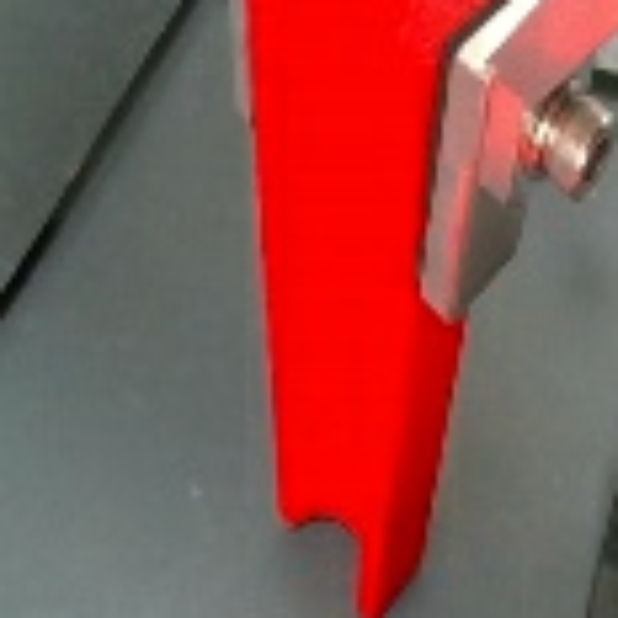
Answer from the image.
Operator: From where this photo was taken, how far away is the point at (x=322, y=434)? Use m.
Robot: 0.227 meters
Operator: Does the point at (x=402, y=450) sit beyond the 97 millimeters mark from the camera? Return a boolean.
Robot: True
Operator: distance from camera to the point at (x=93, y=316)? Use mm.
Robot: 292 millimeters
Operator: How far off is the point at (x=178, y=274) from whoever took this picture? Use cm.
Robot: 29.9 centimeters
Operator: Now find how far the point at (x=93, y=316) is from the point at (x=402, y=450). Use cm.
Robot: 13.5 centimeters
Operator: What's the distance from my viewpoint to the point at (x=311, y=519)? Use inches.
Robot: 9.6 inches
